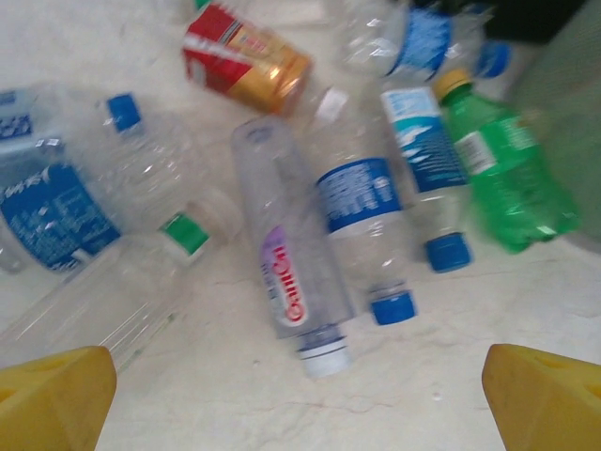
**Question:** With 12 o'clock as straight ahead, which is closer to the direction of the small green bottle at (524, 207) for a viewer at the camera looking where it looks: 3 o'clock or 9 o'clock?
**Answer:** 3 o'clock

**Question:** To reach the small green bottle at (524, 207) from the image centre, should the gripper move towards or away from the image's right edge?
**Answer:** towards

